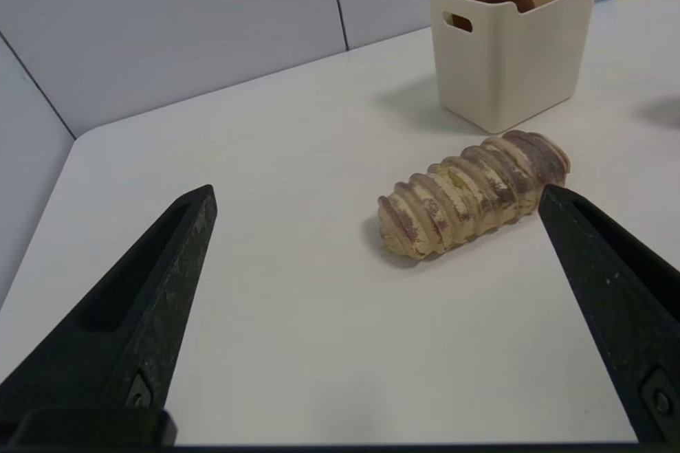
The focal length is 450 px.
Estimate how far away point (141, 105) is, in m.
0.62
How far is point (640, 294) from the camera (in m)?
0.08
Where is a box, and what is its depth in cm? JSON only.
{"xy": [505, 63], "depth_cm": 36.5}
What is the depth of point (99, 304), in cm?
8.0
